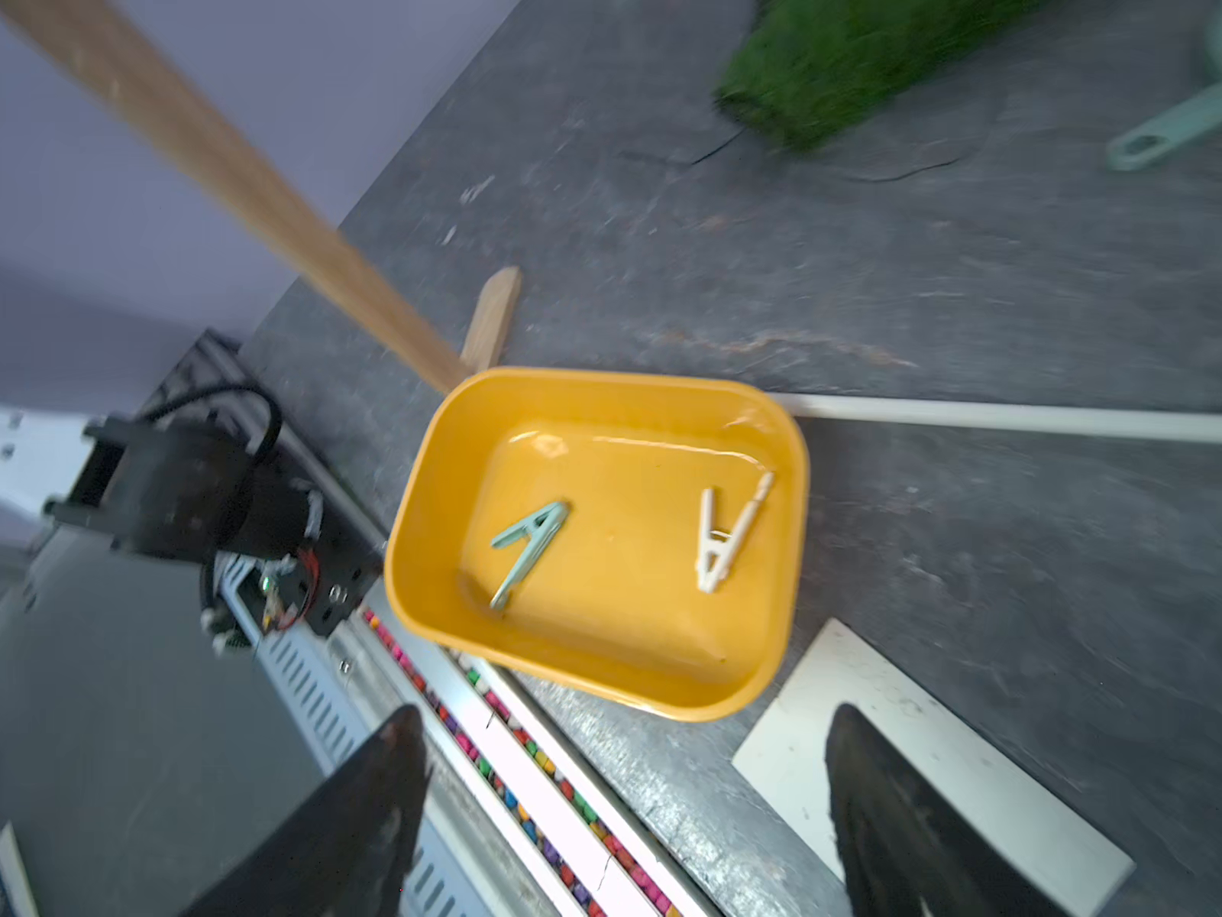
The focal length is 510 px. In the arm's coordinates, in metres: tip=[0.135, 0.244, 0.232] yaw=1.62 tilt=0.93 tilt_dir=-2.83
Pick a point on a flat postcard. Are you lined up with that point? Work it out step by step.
Flat postcard: at (1028, 827)
Spot straight below the gripper: (737, 712)
Error right in the picture ≈ 0.118 m
Error up in the picture ≈ -0.045 m
Picture right, in the arm's axes = (cos(yaw), sin(yaw)) = (cos(1.62), sin(1.62)) = (-0.049, 0.999)
Picture up, in the arm's axes = (-sin(yaw), cos(yaw)) = (-0.999, -0.049)
Move = error right * picture right + error up * picture up = 0.118 * (-0.049, 0.999) + (-0.045) * (-0.999, -0.049) = (0.039, 0.120) m
New position = tip + move = (0.135, 0.244) + (0.039, 0.120) = (0.174, 0.364) m
Length of the move = sqrt(0.039^2 + 0.120^2) = 0.126 m
Lined up (within 0.02 m)? 0.126 >= 0.02, so no
